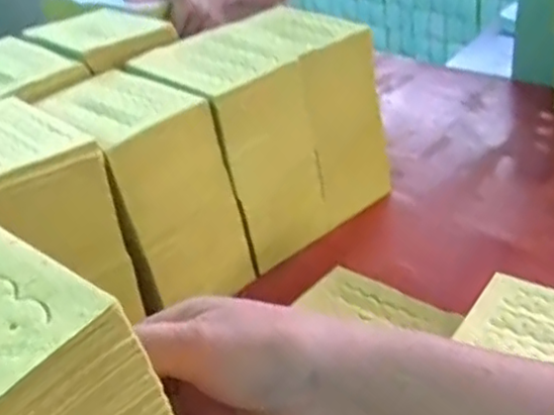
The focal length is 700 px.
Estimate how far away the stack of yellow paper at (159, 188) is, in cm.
72.4
